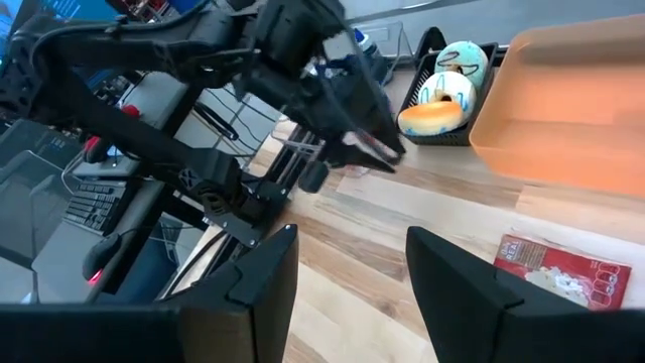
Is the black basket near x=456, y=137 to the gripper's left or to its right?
Right.
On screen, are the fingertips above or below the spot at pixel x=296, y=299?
In the 2D image, the fingertips are above the spot at pixel x=296, y=299.
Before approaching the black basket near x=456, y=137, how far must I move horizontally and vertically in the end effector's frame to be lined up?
You'd move 17.1 cm right and 4.4 cm down.
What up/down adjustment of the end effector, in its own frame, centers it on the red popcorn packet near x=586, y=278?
It's 13.1 cm down.
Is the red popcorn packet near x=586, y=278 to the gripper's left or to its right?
Right.
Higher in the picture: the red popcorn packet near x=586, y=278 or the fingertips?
In the picture, the fingertips appear higher than the red popcorn packet near x=586, y=278.
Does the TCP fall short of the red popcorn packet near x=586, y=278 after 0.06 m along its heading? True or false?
True.
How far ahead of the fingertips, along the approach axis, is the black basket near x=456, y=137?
Around 34.6 cm forward.
